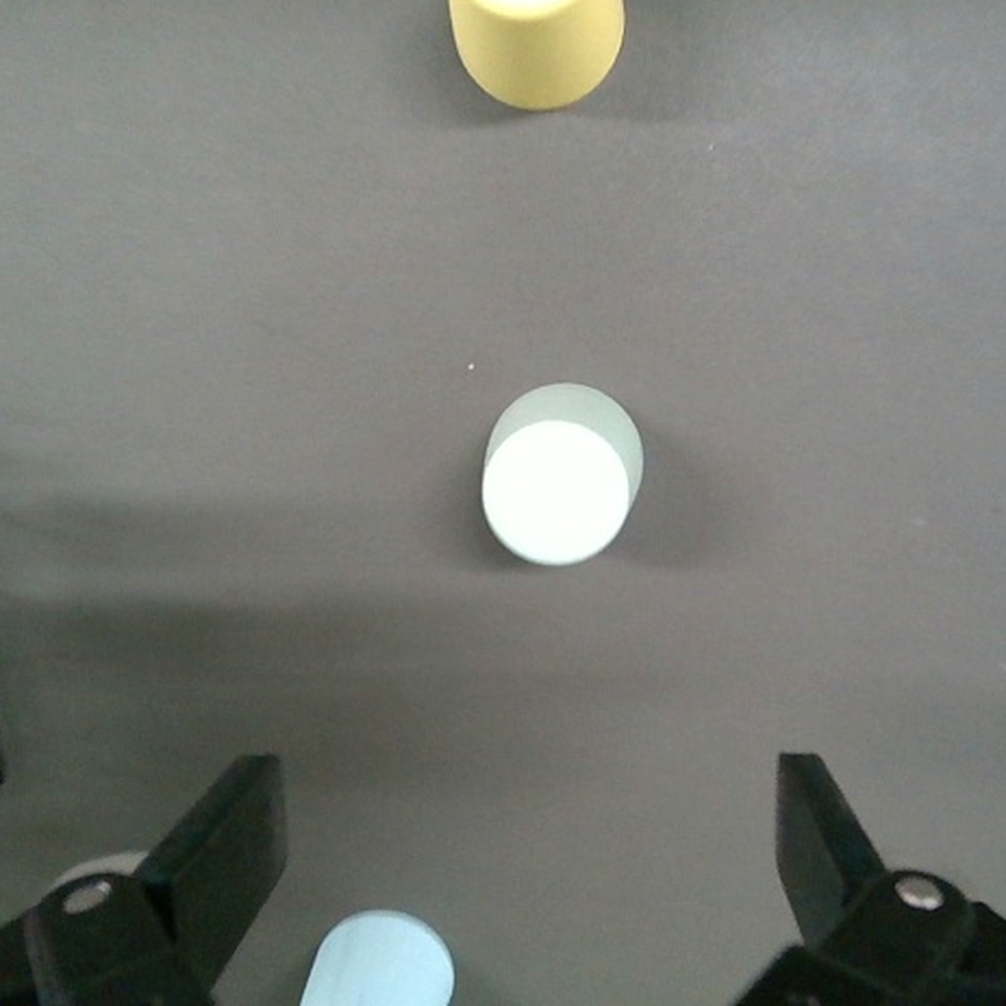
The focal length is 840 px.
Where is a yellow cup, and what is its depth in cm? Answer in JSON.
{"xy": [535, 27], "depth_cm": 30.8}
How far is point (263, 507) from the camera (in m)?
0.415
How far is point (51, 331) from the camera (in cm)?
40.4
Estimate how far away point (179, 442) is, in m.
0.411
